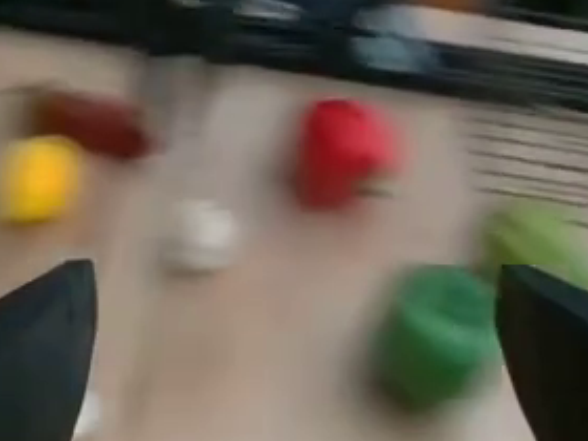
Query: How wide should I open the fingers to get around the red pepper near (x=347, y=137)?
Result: The red pepper near (x=347, y=137) measures 7.5 cm across.
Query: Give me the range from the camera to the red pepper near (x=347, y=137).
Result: The red pepper near (x=347, y=137) is at a depth of 49.9 cm.
